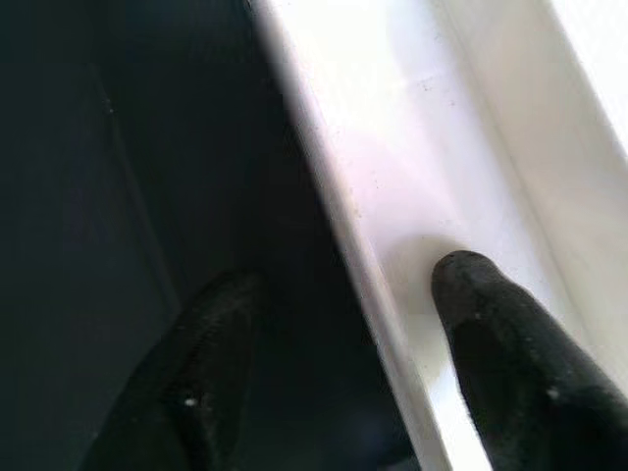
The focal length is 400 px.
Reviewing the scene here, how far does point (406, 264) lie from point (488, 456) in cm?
4.8

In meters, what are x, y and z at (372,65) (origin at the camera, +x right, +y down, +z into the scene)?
(0.018, -0.052, 0.122)

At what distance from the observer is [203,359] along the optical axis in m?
0.064

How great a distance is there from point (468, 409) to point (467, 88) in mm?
90

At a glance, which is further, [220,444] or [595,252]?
[595,252]

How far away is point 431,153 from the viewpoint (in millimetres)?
116

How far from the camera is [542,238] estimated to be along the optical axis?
0.115 metres

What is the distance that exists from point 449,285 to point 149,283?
79 millimetres

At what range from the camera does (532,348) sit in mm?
63

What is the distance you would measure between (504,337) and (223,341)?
47 mm

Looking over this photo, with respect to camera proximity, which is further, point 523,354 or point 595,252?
point 595,252

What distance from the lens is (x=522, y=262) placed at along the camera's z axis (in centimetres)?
11.3

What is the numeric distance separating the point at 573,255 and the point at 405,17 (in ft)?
0.286

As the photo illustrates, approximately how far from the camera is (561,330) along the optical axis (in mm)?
68

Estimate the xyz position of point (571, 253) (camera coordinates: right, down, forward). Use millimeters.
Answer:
(72, 6, 111)

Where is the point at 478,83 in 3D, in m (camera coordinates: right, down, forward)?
(0.050, -0.045, 0.121)

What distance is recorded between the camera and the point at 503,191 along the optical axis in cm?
11.6

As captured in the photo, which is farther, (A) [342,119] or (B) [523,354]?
(A) [342,119]

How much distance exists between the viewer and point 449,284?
9.0cm

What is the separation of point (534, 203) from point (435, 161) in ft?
0.102

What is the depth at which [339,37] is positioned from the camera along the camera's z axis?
0.122 meters
